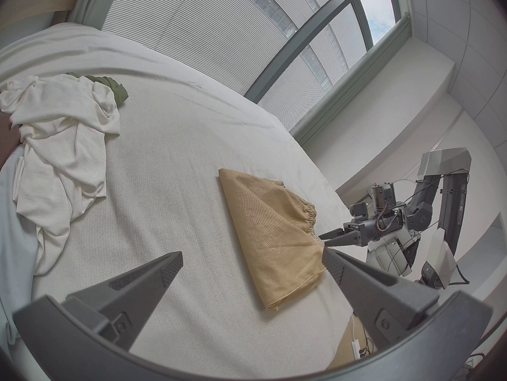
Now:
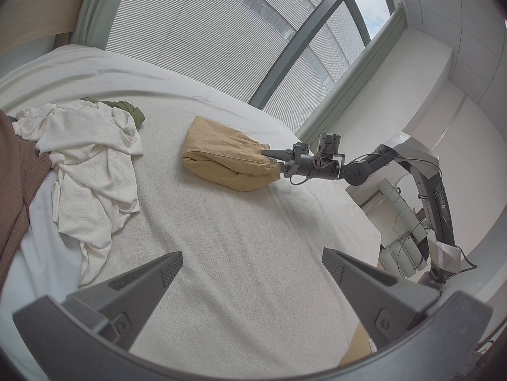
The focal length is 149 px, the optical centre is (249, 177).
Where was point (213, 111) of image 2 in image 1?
[204, 98]
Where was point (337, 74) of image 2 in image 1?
[335, 76]
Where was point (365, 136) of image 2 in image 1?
[359, 140]
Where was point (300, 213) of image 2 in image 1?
hidden
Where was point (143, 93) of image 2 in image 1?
[131, 73]
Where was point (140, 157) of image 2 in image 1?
[116, 136]
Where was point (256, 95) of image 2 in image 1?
[252, 88]
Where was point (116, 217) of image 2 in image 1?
[78, 201]
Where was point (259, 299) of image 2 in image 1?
[238, 306]
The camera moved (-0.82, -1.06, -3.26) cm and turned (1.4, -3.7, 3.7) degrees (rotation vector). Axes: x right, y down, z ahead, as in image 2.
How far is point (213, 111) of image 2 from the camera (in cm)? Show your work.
Same point in image 1: (204, 98)
Lens distortion: too large to triangulate
Depth by eye ≈ 59.2 cm
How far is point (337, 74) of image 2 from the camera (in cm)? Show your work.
Same point in image 1: (335, 76)
Lens distortion: too large to triangulate
Depth by eye ≈ 136.2 cm
